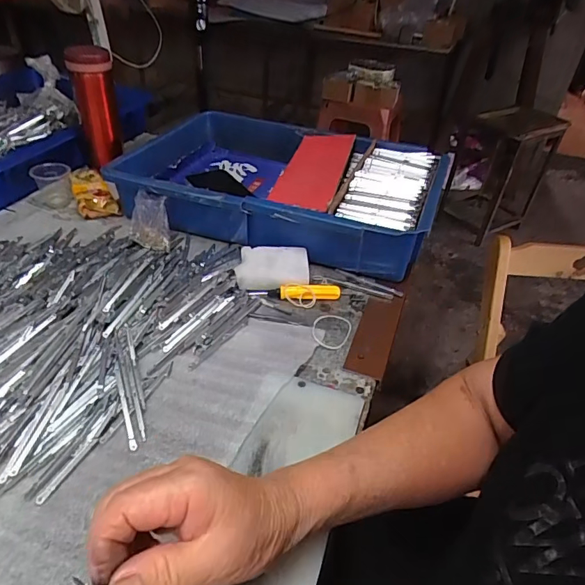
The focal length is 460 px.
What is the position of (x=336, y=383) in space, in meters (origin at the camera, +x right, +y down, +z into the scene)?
(0.041, 0.085, 0.427)

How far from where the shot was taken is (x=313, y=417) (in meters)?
0.393

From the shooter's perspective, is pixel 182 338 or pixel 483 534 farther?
pixel 182 338

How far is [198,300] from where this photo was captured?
1.582ft

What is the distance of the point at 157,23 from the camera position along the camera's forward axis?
1.693 m

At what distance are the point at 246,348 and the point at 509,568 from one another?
0.926 feet

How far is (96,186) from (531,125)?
1440 mm

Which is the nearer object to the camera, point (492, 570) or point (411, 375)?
point (492, 570)

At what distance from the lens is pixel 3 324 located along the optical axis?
1.350 ft

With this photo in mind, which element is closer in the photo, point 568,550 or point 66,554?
point 568,550

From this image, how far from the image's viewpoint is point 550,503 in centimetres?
22.8

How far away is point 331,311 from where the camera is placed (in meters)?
0.508

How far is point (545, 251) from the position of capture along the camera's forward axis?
0.784m

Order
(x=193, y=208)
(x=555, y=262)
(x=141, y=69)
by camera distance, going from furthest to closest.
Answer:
(x=141, y=69) → (x=555, y=262) → (x=193, y=208)

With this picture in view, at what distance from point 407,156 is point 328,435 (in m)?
0.445

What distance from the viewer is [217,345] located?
45.4cm

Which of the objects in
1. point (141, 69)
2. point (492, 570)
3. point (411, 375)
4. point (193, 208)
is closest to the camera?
point (492, 570)

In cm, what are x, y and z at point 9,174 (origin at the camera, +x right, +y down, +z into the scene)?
(-37.5, -15.6, 60.4)

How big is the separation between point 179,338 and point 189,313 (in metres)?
0.030

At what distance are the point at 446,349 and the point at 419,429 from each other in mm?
1101

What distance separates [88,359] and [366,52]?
58.37 inches

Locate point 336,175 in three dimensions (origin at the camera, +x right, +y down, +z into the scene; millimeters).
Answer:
(61, -164, 636)

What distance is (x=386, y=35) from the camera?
1.525 meters
